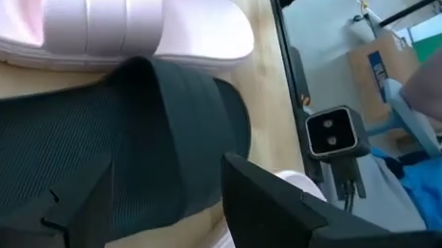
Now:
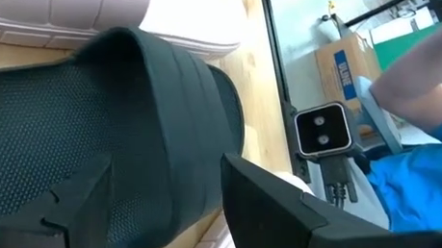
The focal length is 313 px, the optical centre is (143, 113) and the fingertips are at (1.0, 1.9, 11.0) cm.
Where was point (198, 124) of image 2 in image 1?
[204, 128]
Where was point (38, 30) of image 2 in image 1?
[78, 60]
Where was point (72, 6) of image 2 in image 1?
[102, 41]
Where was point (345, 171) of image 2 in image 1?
[354, 169]
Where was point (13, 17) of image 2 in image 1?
[59, 52]
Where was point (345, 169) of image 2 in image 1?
[354, 167]
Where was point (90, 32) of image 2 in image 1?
[117, 58]
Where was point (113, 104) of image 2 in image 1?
[135, 115]
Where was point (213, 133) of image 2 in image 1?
[217, 136]
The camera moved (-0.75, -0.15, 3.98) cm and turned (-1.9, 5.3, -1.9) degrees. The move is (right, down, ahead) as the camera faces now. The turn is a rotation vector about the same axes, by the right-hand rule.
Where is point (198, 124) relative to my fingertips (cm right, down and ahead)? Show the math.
Same point in image 1: (204, 128)
Lens distortion: small
Without the rotation = (204, 128) rotated by (1.9, -5.3, 1.9) degrees = (174, 119)
Disparity in x = 174 − 198 = -24 px
Pixels from centre = 174 − 143 = 31 px
Depth = (focal length × move right − pixels from centre × move ahead) ÷ disparity = (313 × (-0.75) − 31 × 3.98) ÷ (-24) = (-234.75 − 123.38) ÷ (-24) = -358.13 ÷ (-24) = 14.9 cm
Right of the camera = (x − centre x) × depth ÷ focal length = (198 − 143) × 14.9 ÷ 313 = 2.6 cm
Down from the camera = (y − centre y) × depth ÷ focal length = (124 − 113) × 14.9 ÷ 313 = 0.5 cm
Offset = (right, down, depth) − fingertips = (2.6, 0.5, 14.9) − (1.0, 1.9, 11.0) = (1.6, -1.4, 3.9) cm
Between the fingers? no
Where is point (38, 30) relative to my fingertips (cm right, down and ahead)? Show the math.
Same point in image 1: (78, 60)
Lens distortion: small, but the shift is too small to rely on once the turn is undone
Depth ≈ 14.9 cm
Right of the camera = (x − centre x) × depth ÷ focal length = (38 − 143) × 14.9 ÷ 313 = -5.0 cm
Down from the camera = (y − centre y) × depth ÷ focal length = (30 − 113) × 14.9 ÷ 313 = -4.0 cm
Offset = (right, down, depth) − fingertips = (-5.0, -4.0, 14.9) − (1.0, 1.9, 11.0) = (-6.0, -5.9, 3.9) cm
Between the fingers? no
